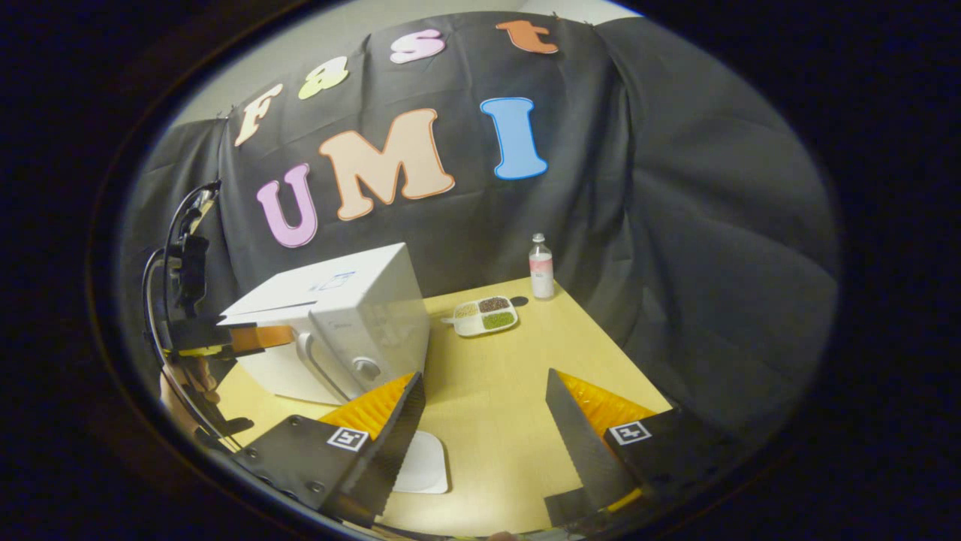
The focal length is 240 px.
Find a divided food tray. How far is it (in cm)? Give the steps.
Position in the image: (484, 315)
Edge pixels: (452, 323), (515, 310)
Size in the image = √((515 − 452)² + (323 − 310)²) = 64 px
Actual size ≈ 16.8 cm
Distance from the camera = focal length × actual size ÷ size in the image = 240 × 16.8 ÷ 64 = 63.0 cm
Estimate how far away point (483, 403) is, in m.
0.366
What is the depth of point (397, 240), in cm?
68.9
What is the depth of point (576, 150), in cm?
59.9
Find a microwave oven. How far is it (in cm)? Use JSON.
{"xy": [338, 323], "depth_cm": 27.5}
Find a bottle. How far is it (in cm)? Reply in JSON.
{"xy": [540, 276], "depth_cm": 60.5}
